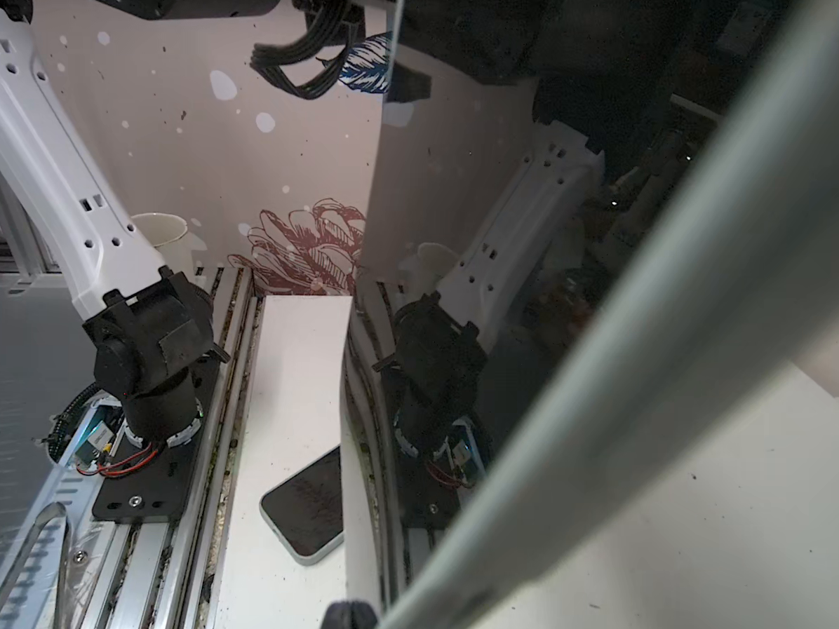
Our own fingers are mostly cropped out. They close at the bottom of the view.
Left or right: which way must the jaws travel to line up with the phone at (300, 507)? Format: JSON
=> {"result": "left"}
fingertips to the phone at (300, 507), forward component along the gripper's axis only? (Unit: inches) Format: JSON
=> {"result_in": 9.7}
